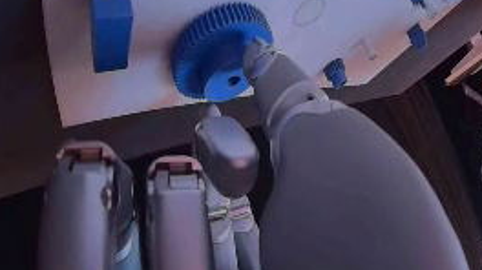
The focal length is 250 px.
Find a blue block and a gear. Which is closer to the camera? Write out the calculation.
Blue block: at (112, 13), depth ~ 6.0 cm
Gear: at (220, 46), depth ~ 12.1 cm
Comparison: 6.0 < 12.1
Closer to the camera: blue block
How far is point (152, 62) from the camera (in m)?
0.13
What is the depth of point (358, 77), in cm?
34.5
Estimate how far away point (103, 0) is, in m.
0.06
